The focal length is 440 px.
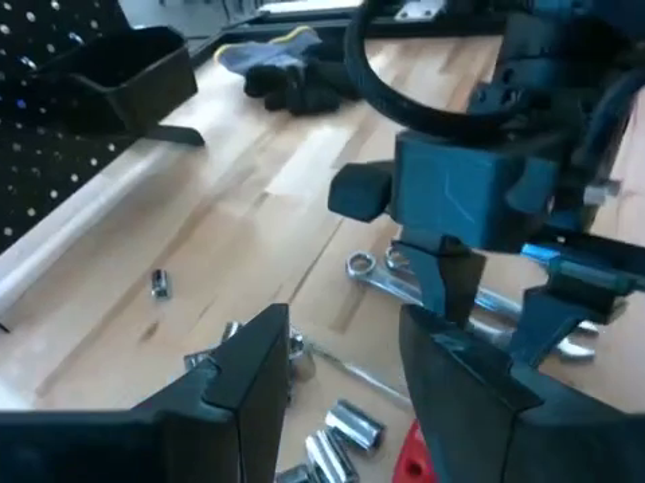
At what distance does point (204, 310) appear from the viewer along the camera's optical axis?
0.30 m

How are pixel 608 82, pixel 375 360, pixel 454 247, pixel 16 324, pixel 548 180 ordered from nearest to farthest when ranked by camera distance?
pixel 548 180
pixel 608 82
pixel 454 247
pixel 375 360
pixel 16 324

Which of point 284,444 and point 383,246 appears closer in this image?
point 284,444

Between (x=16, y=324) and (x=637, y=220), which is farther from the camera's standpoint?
(x=16, y=324)

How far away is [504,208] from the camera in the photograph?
0.434ft

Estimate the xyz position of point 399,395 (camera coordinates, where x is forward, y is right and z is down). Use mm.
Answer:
(229, 40, 81)

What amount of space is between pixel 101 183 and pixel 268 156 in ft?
0.61

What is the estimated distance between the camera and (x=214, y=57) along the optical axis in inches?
26.01

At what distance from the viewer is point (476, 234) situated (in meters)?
0.14

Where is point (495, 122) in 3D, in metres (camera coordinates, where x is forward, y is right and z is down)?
(0.155, 0.060, -0.042)

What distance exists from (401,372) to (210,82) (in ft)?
1.64

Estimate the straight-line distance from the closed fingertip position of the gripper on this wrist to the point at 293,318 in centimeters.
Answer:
17.3

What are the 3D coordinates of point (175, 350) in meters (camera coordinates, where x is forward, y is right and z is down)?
(0.278, -0.096, 0.071)

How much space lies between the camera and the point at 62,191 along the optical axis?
39.8 centimetres

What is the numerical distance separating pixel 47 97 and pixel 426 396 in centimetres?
38.4

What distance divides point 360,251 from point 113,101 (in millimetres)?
207

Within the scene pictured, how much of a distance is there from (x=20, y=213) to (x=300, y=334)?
0.28m

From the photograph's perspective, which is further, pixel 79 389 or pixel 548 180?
pixel 79 389

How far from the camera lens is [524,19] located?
0.582ft

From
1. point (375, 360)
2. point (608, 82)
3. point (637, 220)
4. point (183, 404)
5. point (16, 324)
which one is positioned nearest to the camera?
point (183, 404)

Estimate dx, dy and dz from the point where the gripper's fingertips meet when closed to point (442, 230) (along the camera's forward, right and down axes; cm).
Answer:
(3.8, 3.4, -2.4)

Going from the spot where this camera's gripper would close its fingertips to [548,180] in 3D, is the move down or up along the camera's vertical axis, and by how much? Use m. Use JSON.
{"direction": "up", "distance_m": 0.037}

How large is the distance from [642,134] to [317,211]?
0.26 meters

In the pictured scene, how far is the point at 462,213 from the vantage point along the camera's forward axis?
140mm

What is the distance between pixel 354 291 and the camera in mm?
285

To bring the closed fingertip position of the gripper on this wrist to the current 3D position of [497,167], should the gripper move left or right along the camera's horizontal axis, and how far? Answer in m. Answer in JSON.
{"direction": "right", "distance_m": 0.045}

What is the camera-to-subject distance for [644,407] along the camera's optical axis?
0.666ft
